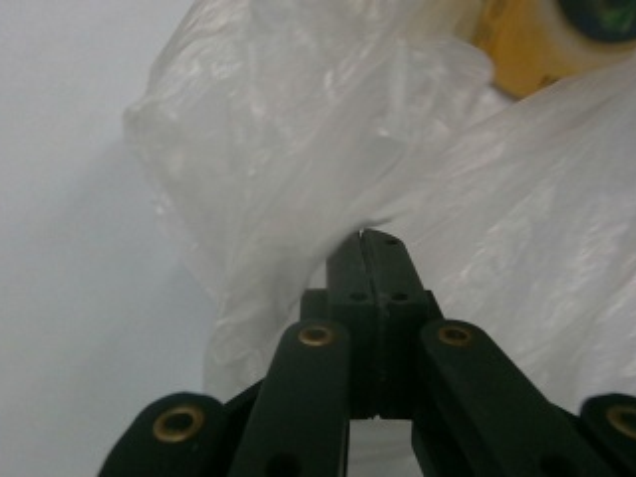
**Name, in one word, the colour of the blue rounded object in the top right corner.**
Yellow

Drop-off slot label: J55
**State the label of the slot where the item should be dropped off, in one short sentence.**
The item should go in slot J55.

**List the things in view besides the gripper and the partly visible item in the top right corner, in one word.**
Plastic

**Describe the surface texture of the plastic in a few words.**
Crinkled, shiny and translucent

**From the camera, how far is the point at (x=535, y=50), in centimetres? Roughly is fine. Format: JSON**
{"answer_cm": 16}

